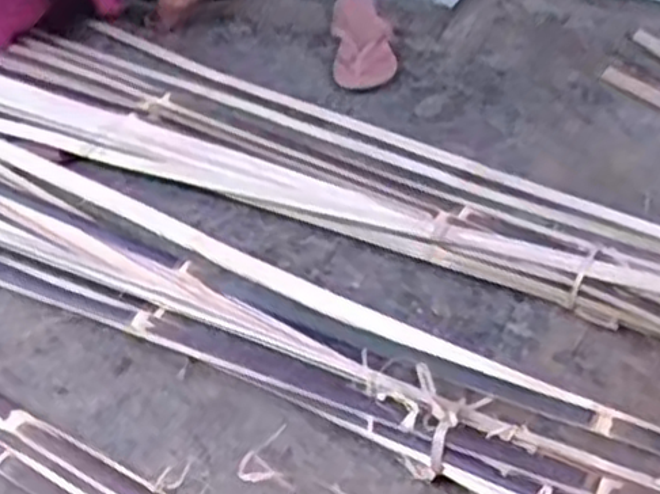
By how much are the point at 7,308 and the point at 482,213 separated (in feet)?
1.733

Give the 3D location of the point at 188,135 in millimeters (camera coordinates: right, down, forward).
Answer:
(-182, -143, 1175)

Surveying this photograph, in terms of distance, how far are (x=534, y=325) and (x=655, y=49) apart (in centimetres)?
61.2

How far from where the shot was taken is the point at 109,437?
0.829m

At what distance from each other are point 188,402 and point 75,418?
0.108m

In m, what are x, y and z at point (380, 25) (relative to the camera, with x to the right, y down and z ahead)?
(0.074, -0.330, 1.406)

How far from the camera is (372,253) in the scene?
103.9 cm

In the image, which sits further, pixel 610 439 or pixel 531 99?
pixel 531 99

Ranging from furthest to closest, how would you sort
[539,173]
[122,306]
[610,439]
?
[539,173] > [122,306] > [610,439]

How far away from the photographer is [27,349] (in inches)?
36.21

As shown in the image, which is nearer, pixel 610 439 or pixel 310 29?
pixel 610 439

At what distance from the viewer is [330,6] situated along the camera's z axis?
146.2 cm

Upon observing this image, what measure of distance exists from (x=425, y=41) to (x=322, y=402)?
0.780 meters

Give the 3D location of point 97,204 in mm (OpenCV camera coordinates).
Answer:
(-273, -50, 1063)

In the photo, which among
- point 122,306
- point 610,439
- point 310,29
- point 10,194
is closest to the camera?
point 610,439

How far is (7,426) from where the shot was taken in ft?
2.739

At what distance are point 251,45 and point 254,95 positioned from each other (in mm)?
190

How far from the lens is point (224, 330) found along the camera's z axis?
0.901 m

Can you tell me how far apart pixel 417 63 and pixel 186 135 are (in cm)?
39.5

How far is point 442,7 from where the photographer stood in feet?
4.968

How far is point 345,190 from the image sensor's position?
3.522ft

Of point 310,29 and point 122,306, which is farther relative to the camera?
point 310,29

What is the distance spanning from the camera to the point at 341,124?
1216 mm
